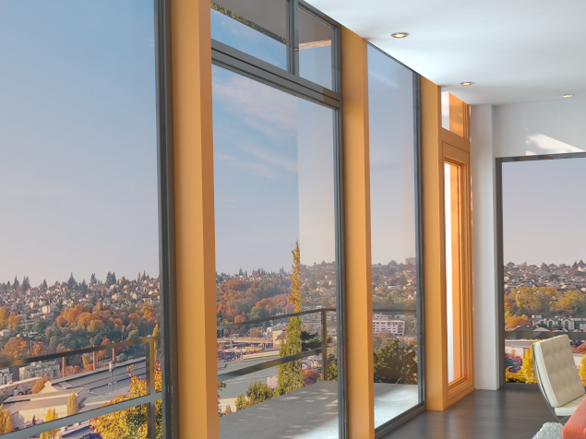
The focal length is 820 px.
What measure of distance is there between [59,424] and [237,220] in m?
1.74

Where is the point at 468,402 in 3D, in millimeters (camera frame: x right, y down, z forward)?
(1775, 1855, 8136)

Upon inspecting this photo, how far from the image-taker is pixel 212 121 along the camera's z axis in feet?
15.1

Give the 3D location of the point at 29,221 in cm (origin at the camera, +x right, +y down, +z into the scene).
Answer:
(-105, 1, 333)

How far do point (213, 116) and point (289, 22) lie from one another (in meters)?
1.23

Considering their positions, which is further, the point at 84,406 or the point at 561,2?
the point at 561,2

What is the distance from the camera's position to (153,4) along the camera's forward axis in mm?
4147

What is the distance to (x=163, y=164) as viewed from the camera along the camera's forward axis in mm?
4152

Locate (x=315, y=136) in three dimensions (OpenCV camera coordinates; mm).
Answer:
(158, -581, 5805)

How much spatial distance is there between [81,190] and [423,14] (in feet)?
9.63

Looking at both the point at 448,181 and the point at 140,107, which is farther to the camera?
the point at 448,181

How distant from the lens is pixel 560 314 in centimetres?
875

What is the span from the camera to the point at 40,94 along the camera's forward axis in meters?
3.42

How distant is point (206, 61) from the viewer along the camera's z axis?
4.19 metres

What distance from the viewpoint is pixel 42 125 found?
342cm

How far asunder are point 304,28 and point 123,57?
2.08m

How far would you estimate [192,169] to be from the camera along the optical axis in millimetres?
4138

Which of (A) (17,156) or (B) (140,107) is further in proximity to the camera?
(B) (140,107)

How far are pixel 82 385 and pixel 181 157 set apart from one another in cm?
125

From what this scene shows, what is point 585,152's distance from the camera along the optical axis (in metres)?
8.66

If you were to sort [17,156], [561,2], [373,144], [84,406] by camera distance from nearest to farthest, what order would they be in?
[17,156] < [84,406] < [561,2] < [373,144]

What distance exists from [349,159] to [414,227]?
1.85 m

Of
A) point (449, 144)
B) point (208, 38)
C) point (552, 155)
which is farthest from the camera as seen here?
point (552, 155)
